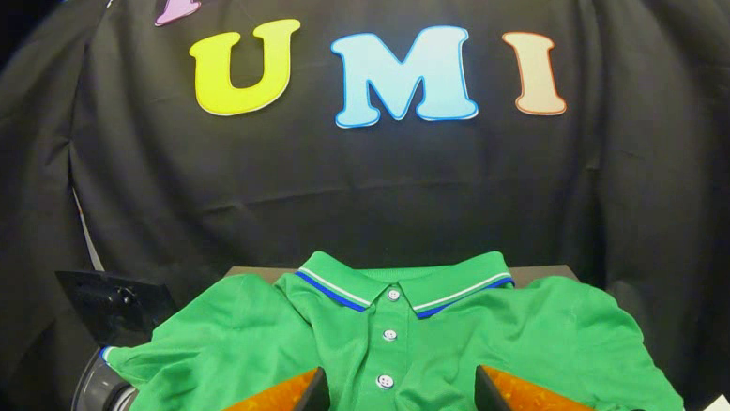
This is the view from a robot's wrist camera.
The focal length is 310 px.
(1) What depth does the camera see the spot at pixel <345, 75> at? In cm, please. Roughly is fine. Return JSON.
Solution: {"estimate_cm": 75}
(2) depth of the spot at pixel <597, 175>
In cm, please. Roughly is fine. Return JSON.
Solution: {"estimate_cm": 74}
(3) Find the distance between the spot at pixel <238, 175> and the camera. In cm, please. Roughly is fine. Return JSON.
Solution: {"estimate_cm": 81}
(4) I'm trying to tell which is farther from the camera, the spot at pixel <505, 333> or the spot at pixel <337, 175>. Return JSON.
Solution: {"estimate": "spot at pixel <337, 175>"}
